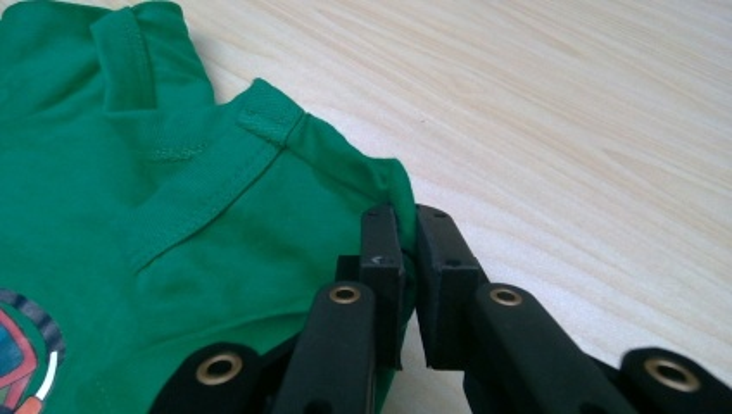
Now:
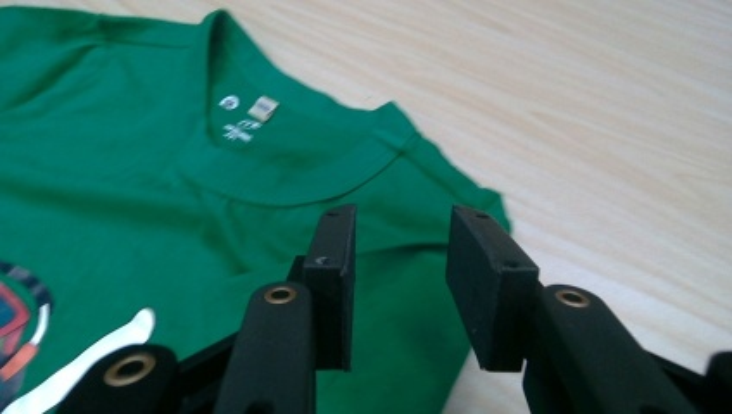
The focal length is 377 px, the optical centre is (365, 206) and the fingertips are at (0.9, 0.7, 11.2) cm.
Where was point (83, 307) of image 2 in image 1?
[95, 359]
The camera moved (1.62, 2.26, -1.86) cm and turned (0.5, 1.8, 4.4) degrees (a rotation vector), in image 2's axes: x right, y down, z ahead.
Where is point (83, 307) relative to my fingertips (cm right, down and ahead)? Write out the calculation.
Same point in image 1: (95, 359)
Lens distortion: small
Without the rotation = (95, 359) rotated by (-0.5, -1.8, -4.4) degrees = (89, 388)
Shift in y = 388 - 307 = 81 px
Pixels from centre = 388 - 206 = 182 px
Depth = (focal length * move down - pixels from centre * move ahead) / shift = (377 * 2.26 - 182 * (-1.86)) / 81 = (852.02 - (-338.52)) / 81 = 1190.54 / 81 = 14.7 cm
Right of the camera = (x - centre x) * depth / focal length = (83 - 365) * 14.7 / 377 = -11.0 cm
Down from the camera = (y - centre y) * depth / focal length = (307 - 206) * 14.7 / 377 = 3.9 cm
Offset = (right, down, depth) - fingertips = (-11.0, 3.9, 14.7) - (0.9, 0.7, 11.2) = (-11.9, 3.2, 3.5) cm
Would the fingertips close on that exact spot? no
